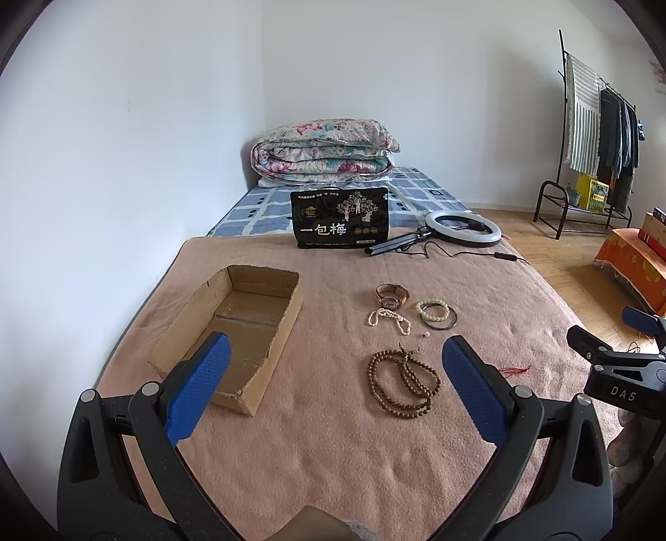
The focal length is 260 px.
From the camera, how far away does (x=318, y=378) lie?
0.34 meters

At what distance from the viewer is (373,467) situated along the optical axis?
8.87 inches

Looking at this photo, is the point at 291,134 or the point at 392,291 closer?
the point at 392,291

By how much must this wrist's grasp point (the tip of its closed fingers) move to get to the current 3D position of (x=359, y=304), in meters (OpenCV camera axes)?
(0.047, 0.045, 0.344)

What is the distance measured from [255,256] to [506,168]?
2.07 meters

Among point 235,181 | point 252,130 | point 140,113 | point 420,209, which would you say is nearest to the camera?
point 140,113

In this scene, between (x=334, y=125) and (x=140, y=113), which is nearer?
(x=140, y=113)

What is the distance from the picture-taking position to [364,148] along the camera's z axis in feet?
3.89

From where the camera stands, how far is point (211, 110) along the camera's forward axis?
2.585 ft

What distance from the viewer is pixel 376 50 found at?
49.65 inches

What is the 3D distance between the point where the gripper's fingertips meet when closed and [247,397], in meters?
0.21

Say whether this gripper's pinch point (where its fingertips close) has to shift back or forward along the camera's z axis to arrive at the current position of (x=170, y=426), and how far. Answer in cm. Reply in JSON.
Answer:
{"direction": "back", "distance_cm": 7.5}

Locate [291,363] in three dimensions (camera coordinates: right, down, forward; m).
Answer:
(-0.064, 0.153, 0.365)

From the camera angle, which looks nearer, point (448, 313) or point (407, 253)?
point (448, 313)

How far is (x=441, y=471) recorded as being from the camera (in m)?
0.21

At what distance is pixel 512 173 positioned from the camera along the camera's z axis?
1.69 m

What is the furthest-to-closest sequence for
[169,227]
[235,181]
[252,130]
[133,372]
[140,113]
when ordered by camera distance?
[252,130], [235,181], [169,227], [140,113], [133,372]

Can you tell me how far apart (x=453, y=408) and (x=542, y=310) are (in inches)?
12.88

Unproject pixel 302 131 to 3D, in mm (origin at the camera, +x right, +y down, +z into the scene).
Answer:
(-151, -631, 1123)

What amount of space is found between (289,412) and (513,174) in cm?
230.6

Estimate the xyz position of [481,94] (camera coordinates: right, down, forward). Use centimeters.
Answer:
(110.4, -125.3, 137.6)

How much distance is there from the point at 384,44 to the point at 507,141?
3.933ft

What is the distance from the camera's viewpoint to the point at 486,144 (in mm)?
1579

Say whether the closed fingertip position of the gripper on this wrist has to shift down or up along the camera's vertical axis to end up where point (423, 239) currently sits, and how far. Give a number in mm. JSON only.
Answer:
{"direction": "up", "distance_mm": 96}

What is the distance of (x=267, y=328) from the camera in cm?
41.7

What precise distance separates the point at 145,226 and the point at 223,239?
0.814ft

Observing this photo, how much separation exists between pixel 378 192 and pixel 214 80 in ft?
2.76
